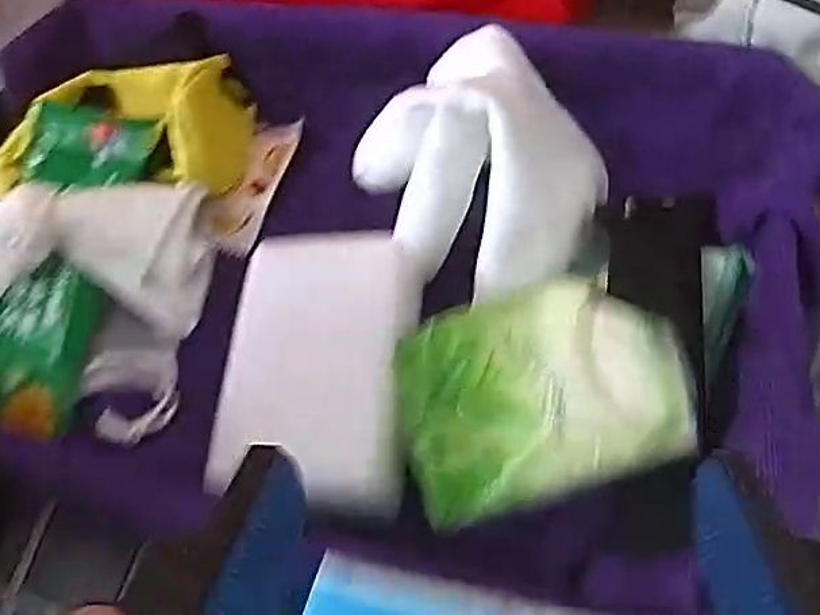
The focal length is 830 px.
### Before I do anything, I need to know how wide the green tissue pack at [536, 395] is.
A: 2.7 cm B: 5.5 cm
B: 5.5 cm

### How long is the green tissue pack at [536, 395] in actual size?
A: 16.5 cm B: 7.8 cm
B: 7.8 cm

